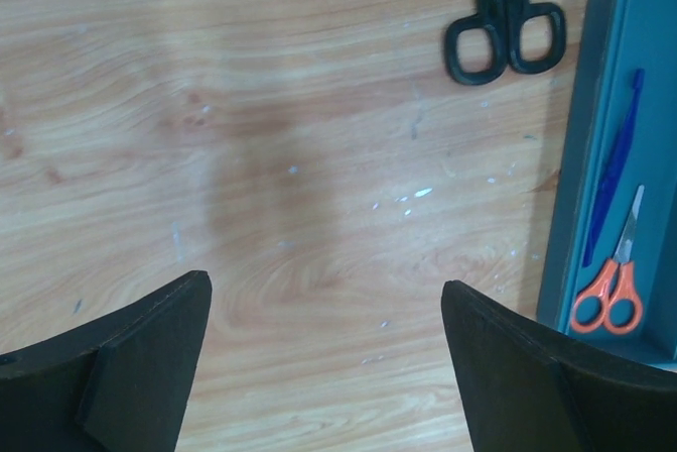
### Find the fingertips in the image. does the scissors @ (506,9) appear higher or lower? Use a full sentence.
The scissors @ (506,9) is higher in the image.

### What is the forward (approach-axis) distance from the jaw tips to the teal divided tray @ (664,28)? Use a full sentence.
The teal divided tray lies ahead of the gripper tips, along the gripper axis, by 14.4 cm.

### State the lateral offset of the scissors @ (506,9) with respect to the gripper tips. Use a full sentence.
The side-to-side move that centers the gripper on the scissors @ (506,9) is 8.5 cm to the right.

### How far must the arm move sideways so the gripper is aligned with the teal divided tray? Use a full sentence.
The left/right displacement of the teal divided tray relative to the tool tip is 17.3 cm to the right.

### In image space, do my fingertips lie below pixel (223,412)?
No.

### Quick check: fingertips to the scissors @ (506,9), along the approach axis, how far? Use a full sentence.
Along the gripper's pointing direction, the scissors @ (506,9) lie ahead of the fingertips by 13.6 cm.

